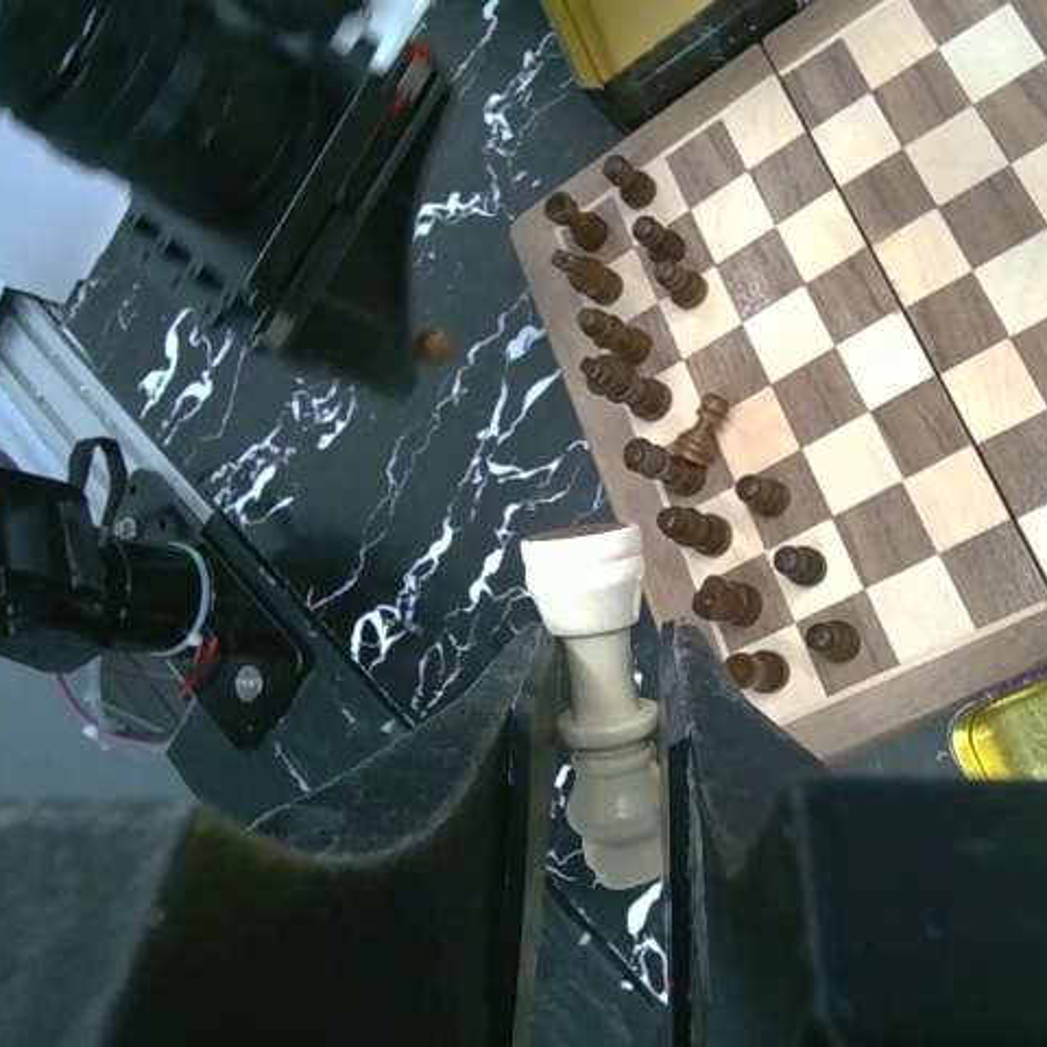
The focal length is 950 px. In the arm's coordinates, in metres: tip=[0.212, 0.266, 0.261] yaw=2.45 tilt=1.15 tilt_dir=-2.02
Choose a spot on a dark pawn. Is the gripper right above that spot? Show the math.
Dark pawn: pixel (801, 561)
Going straight down, the gripper lands at: (608, 645)
Error right in the picture ≈ -0.032 m (measured parallel to the ground, though from here the point appears right of the landing spot)
Error up in the picture ≈ 0.049 m
Picture right, in the arm's axes = (cos(yaw), sin(yaw)) = (cos(2.45), sin(2.45)) = (-0.770, 0.638)
Picture up, in the arm's axes = (-sin(yaw), cos(yaw)) = (-0.638, -0.770)
Move = error right × picture right + error up × picture up = -0.032 × (-0.770, 0.638) + 0.049 × (-0.638, -0.770) = (-0.007, -0.058) m
Target = tip + move = (0.212, 0.266) + (-0.007, -0.058) = (0.205, 0.208) m
Length of the move = √((-0.007)² + (-0.058)²) = 0.058 m
Lined up (within 0.02 m)? 0.058 ≥ 0.02, so no
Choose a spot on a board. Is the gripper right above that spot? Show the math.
Board: pixel (954, 175)
Going straight down, the gripper lands at: (608, 645)
Error right in the picture ≈ 0.030 m
Error up in the picture ≈ 0.196 m
Picture right, in the arm's axes = (cos(yaw), sin(yaw)) = (cos(2.45), sin(2.45)) = (-0.770, 0.638)
Picture up, in the arm's axes = (-sin(yaw), cos(yaw)) = (-0.638, -0.770)
Move = error right × picture right + error up × picture up = 0.030 × (-0.770, 0.638) + 0.196 × (-0.638, -0.770) = (-0.148, -0.132) m
Target = tip + move = (0.212, 0.266) + (-0.148, -0.132) = (0.064, 0.134) m
Length of the move = √((-0.148)² + (-0.132)²) = 0.198 m
Lined up (within 0.02 m)? 0.198 ≥ 0.02, so no
